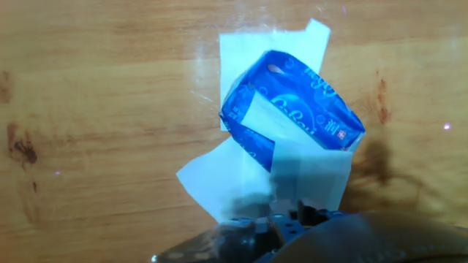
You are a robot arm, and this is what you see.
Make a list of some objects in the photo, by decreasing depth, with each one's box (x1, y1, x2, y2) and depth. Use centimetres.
1. white tissue paper: [177, 20, 362, 223], 40.9 cm
2. blue tissue pack: [219, 50, 365, 172], 36.3 cm

